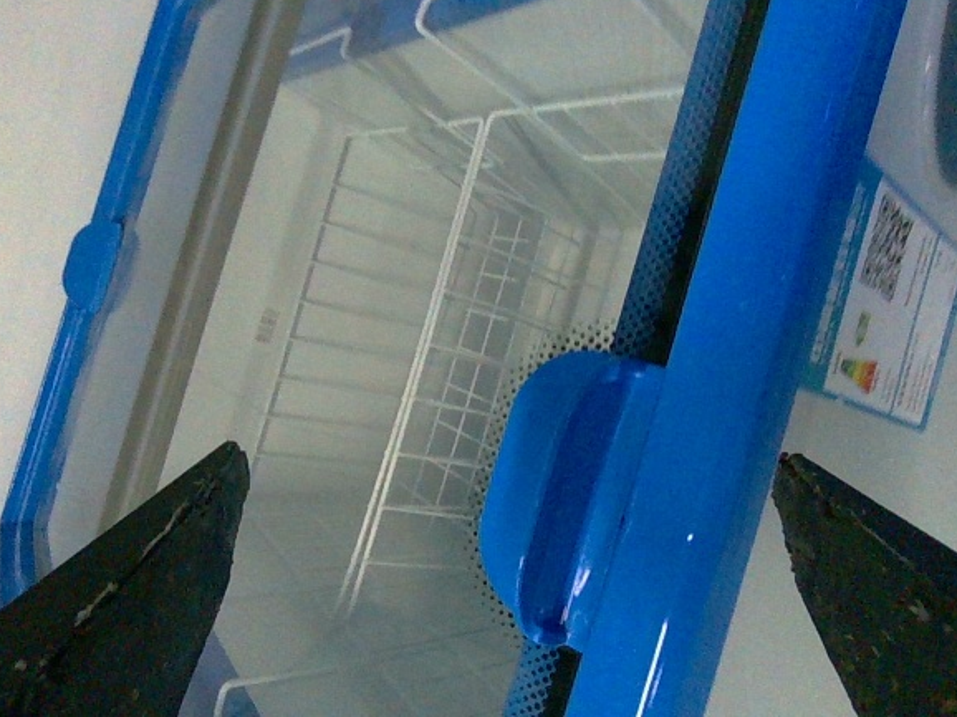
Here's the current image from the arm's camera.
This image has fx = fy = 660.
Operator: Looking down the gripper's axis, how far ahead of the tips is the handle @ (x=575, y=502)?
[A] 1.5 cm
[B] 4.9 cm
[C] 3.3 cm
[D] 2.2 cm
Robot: B
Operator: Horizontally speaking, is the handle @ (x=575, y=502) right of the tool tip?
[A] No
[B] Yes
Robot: B
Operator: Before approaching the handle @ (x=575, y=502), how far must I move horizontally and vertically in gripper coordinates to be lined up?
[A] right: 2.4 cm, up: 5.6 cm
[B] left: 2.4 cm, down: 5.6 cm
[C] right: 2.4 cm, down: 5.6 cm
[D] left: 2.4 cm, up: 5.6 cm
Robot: C
